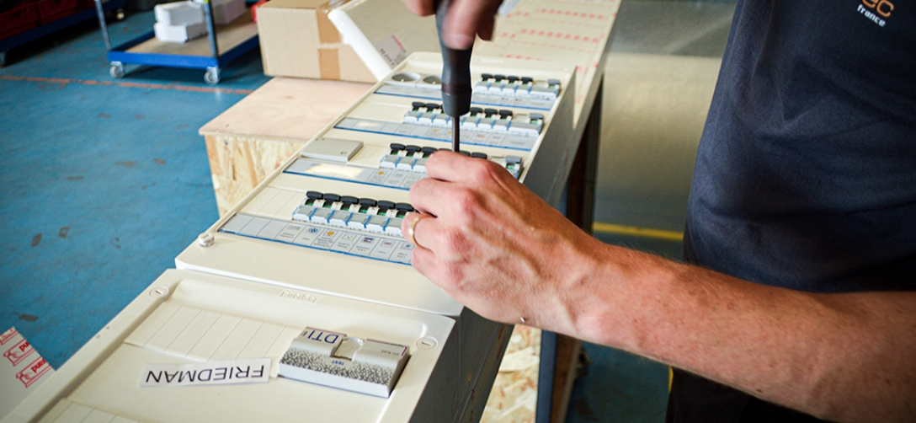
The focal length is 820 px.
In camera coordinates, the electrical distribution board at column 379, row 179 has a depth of 86.2 cm.
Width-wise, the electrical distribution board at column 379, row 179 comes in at 25.0 cm.
